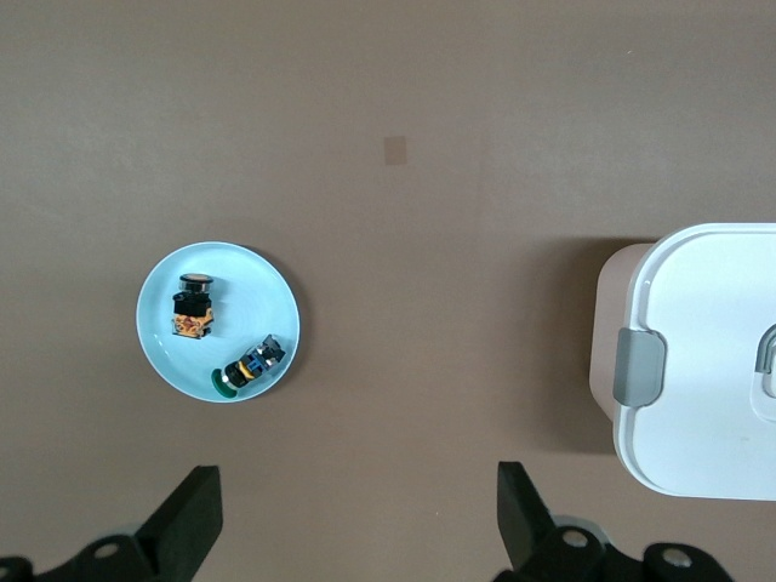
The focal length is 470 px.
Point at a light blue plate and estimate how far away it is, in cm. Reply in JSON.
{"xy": [255, 303], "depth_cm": 53.8}
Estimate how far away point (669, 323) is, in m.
0.376
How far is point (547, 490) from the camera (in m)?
0.567
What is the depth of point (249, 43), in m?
0.498
